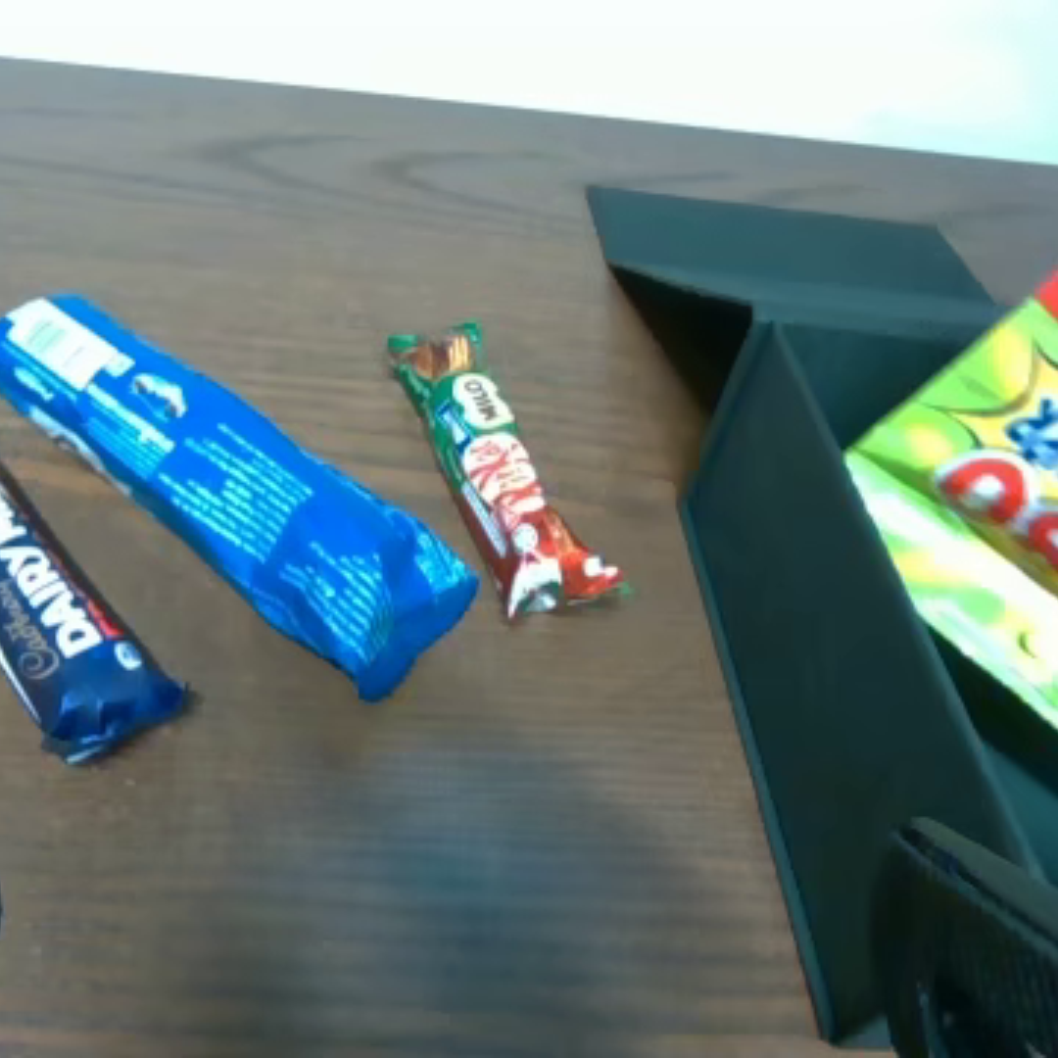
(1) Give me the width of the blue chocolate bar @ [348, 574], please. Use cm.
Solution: About 4.2 cm
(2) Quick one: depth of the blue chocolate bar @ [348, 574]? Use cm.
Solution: About 25.6 cm
